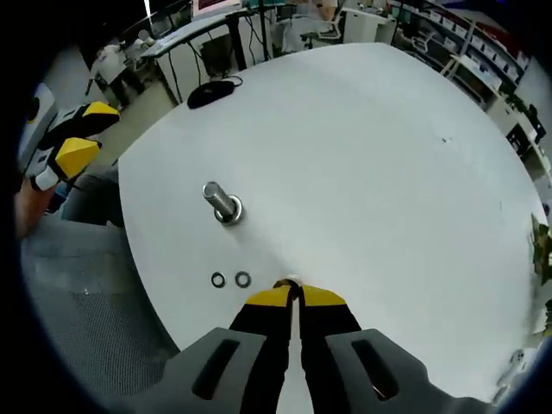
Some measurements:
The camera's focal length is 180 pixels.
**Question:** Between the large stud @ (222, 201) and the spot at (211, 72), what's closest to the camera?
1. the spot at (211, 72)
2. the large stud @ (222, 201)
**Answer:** 2. the large stud @ (222, 201)

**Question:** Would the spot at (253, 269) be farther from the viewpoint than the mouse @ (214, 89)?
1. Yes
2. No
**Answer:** 2. No

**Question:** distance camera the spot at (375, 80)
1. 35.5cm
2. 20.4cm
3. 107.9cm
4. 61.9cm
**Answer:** 1. 35.5cm

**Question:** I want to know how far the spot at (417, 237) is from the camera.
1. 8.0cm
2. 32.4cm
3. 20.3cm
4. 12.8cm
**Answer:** 3. 20.3cm

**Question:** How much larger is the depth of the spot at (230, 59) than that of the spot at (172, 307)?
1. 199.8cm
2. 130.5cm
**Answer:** 2. 130.5cm

